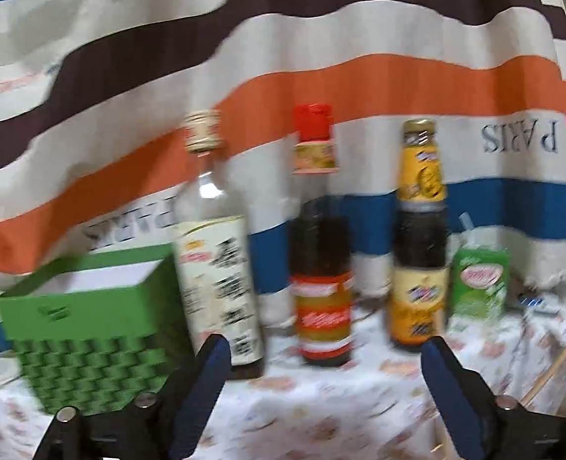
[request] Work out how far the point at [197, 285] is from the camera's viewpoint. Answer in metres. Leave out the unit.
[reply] 0.256
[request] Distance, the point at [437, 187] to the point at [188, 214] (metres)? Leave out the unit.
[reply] 0.226
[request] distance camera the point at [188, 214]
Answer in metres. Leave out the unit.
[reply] 0.250
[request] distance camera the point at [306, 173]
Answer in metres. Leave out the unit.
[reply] 0.265
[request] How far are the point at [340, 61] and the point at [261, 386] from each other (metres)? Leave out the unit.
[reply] 0.334
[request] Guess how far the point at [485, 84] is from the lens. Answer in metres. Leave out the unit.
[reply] 0.282
